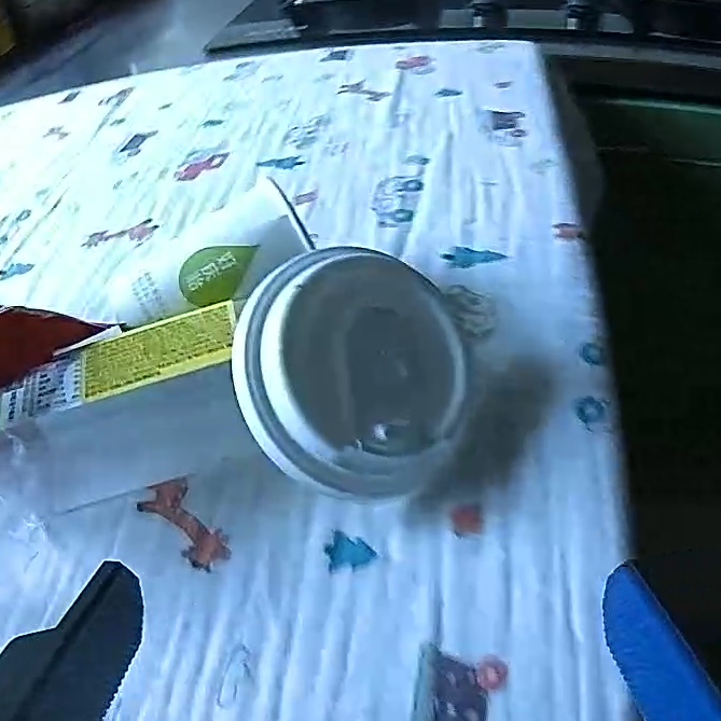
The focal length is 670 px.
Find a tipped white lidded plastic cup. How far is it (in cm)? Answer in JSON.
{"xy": [349, 369], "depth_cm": 21.8}
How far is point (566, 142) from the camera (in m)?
0.402
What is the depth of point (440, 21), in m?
0.641
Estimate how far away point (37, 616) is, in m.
0.219
